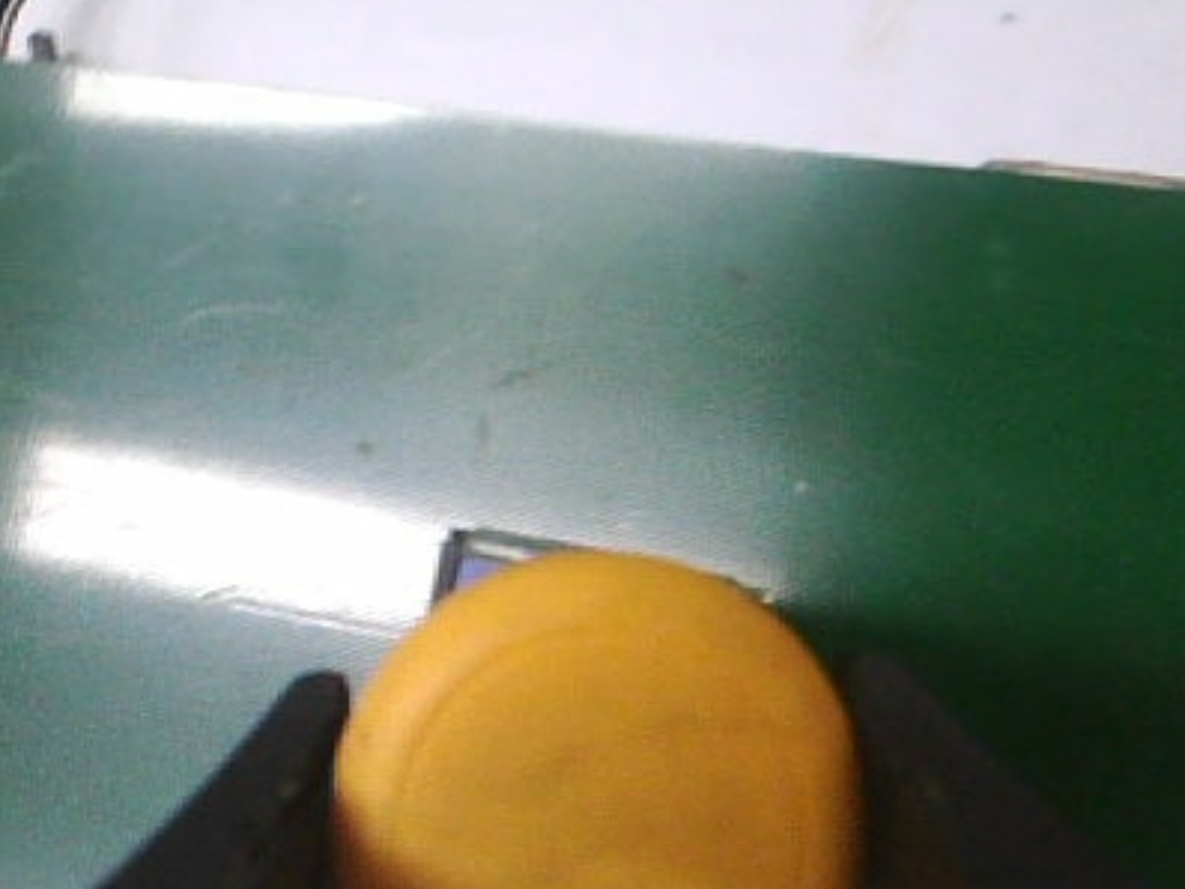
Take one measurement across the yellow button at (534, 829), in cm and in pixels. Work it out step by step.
Physical size ≈ 3.4 cm
Edge pixels: (338, 829), (858, 829)
Size in pixels = 858 − 338 = 520 px
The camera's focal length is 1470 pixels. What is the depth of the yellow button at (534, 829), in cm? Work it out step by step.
Distance from the camera = focal length × physical size / size in pixels = 1470 × 3.4 / 520 = 9.6 cm
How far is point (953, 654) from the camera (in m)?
0.219
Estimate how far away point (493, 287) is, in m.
0.237
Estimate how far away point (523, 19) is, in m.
0.317
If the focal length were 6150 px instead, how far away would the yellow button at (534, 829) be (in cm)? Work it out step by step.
Distance from the camera = focal length × physical size / size in pixels = 6150 × 3.4 / 520 = 40.2 cm
